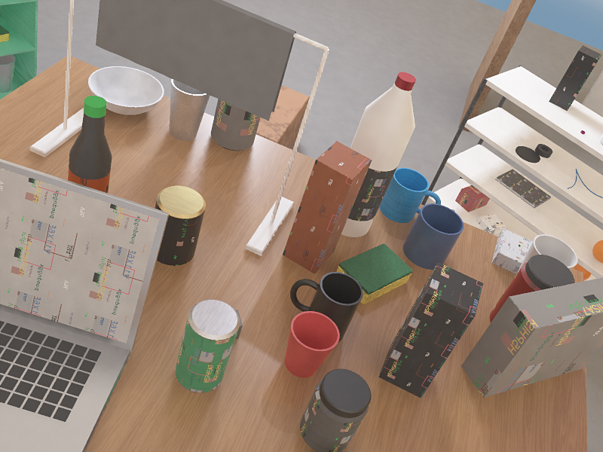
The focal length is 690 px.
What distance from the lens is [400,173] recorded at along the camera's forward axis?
52.18 inches

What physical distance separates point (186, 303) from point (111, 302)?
0.148 m

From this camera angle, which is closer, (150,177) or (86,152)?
(86,152)

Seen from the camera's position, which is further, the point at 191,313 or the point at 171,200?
the point at 171,200

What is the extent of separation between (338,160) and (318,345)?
11.02 inches

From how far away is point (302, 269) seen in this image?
1.153 meters

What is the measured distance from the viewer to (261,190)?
1.280 m

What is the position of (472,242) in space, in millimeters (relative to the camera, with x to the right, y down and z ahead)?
(333, 32, 1338)

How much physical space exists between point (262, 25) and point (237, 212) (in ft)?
1.153

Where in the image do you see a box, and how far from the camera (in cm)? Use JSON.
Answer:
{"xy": [325, 206], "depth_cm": 106.9}

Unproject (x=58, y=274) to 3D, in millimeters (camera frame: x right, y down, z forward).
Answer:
(-318, 64, 898)

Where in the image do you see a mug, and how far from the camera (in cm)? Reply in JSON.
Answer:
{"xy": [405, 199], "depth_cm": 128.4}

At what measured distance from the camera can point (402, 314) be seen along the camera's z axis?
3.730 feet

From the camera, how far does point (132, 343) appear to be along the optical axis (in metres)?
0.924

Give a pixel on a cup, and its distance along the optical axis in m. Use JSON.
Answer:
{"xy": [313, 336], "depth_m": 1.002}

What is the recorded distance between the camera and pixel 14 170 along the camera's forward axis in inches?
33.70

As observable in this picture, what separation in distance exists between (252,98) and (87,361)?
18.06 inches

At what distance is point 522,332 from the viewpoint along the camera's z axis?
0.964 m

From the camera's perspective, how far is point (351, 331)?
1.078 meters

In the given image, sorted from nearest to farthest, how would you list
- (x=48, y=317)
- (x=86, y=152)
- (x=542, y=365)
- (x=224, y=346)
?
1. (x=224, y=346)
2. (x=48, y=317)
3. (x=86, y=152)
4. (x=542, y=365)
